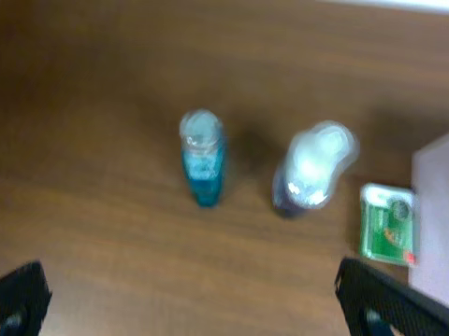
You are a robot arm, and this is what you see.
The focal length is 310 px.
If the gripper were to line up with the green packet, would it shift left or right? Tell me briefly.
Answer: It's right for the green packet.
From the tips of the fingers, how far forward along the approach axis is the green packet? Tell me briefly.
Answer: Still 24.5 cm.
